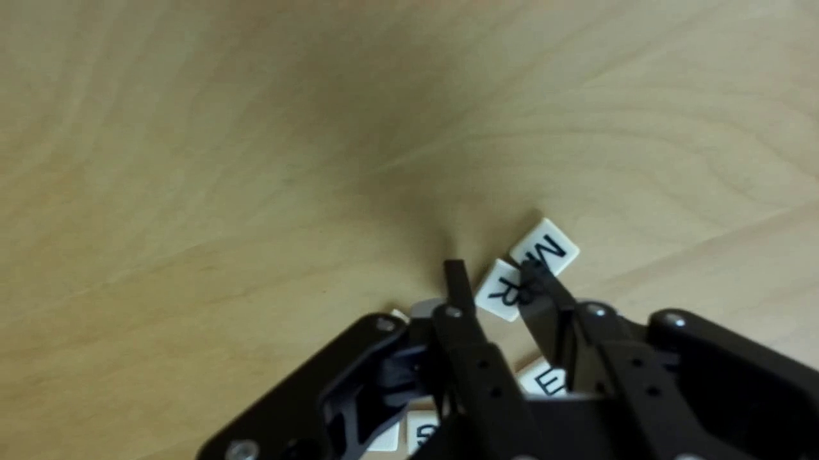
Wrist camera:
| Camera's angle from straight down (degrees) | 16° |
